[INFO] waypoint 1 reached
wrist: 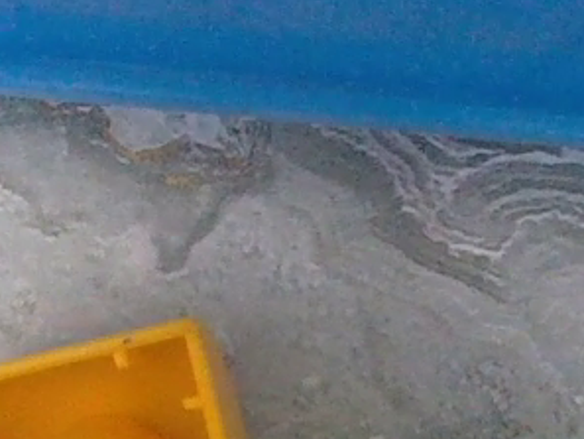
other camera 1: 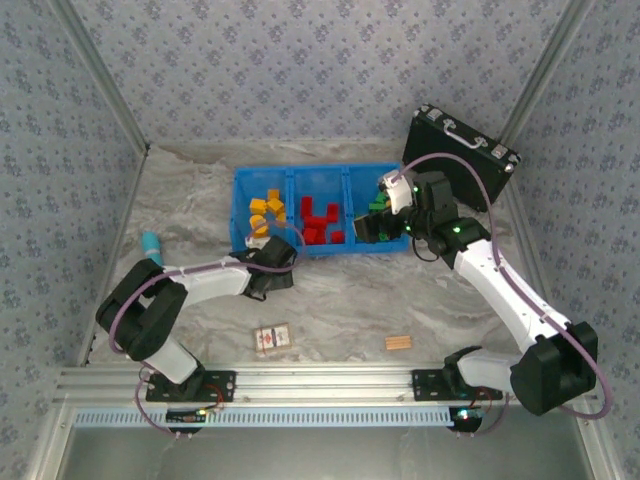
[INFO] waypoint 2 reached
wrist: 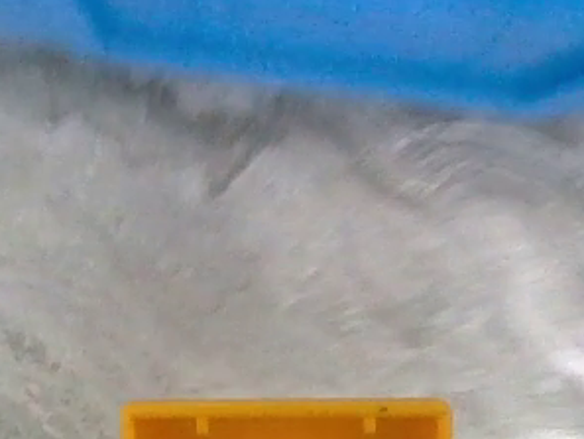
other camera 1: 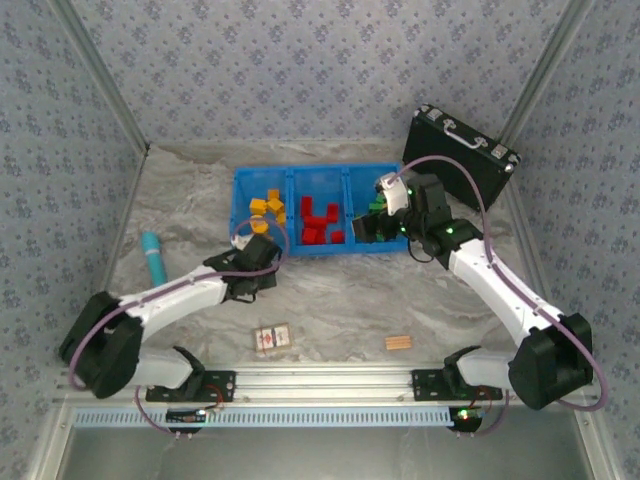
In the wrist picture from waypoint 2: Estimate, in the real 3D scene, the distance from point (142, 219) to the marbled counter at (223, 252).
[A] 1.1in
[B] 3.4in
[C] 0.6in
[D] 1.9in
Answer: [C]
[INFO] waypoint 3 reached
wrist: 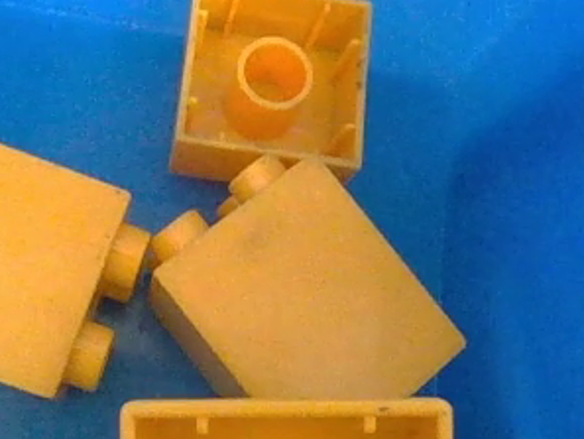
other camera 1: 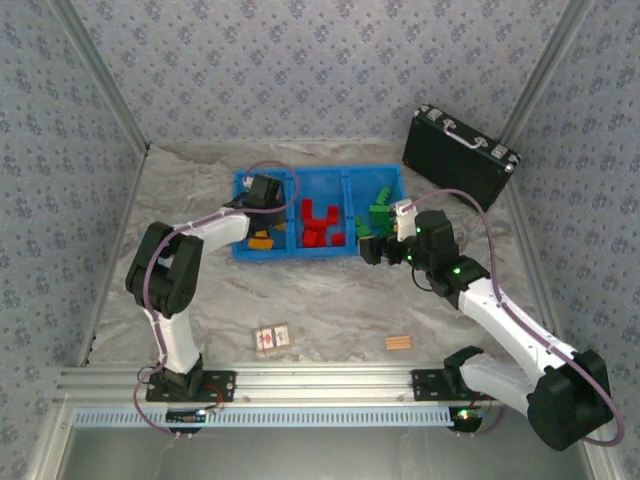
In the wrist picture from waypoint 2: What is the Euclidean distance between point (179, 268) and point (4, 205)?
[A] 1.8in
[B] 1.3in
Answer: [B]
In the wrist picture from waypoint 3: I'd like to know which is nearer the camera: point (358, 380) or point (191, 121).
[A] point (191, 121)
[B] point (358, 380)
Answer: [B]
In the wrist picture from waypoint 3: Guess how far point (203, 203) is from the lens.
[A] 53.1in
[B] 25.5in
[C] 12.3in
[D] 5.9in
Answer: [D]
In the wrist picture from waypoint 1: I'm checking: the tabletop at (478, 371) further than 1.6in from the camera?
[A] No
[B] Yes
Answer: [B]
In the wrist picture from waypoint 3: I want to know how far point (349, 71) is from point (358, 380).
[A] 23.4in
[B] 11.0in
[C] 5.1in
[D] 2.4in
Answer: [D]
